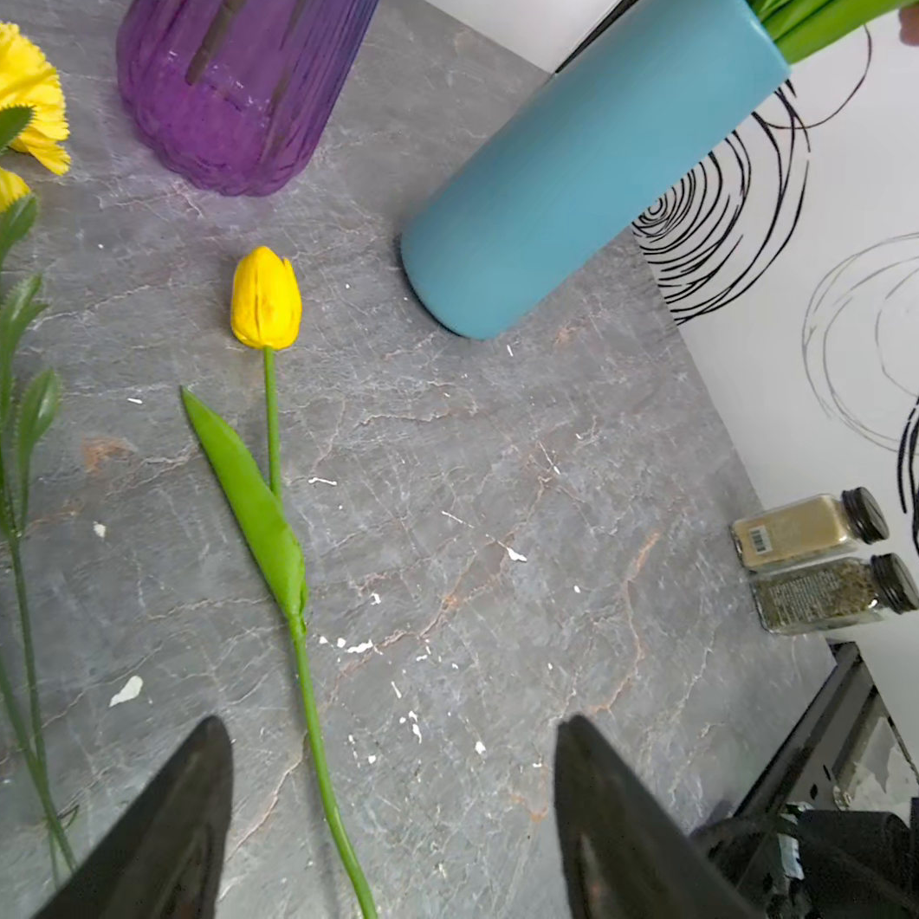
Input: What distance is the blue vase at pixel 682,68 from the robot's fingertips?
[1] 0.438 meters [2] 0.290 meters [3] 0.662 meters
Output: [2] 0.290 meters
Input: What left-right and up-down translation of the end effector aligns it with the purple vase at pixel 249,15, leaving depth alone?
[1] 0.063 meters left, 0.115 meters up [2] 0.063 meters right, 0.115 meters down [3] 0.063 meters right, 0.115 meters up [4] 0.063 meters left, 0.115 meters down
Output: [1] 0.063 meters left, 0.115 meters up
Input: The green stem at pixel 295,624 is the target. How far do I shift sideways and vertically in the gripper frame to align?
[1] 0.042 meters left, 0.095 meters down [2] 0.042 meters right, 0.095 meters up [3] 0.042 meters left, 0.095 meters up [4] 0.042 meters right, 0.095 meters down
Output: [1] 0.042 meters left, 0.095 meters down
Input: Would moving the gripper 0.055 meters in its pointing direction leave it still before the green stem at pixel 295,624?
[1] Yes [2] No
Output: [1] Yes
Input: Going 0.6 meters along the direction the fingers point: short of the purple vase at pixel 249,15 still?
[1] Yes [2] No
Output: [2] No
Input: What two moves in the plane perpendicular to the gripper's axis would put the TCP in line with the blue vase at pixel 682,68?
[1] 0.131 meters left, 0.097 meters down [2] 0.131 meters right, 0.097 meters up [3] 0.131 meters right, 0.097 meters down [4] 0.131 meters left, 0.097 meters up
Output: [2] 0.131 meters right, 0.097 meters up
